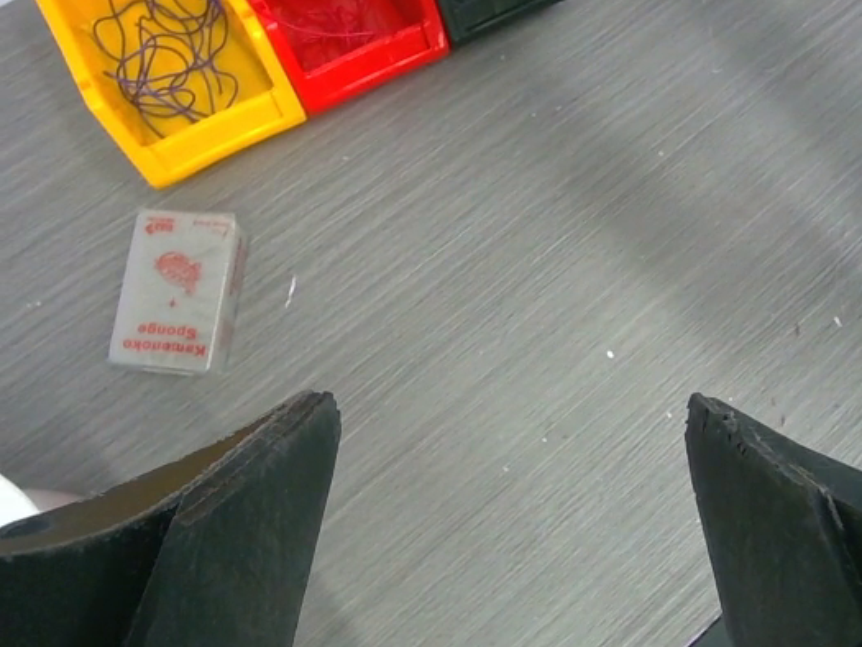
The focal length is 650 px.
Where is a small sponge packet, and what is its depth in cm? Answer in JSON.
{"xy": [179, 289], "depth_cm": 43.9}
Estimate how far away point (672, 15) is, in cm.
55.6
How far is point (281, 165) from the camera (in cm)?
49.3
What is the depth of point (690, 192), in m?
0.52
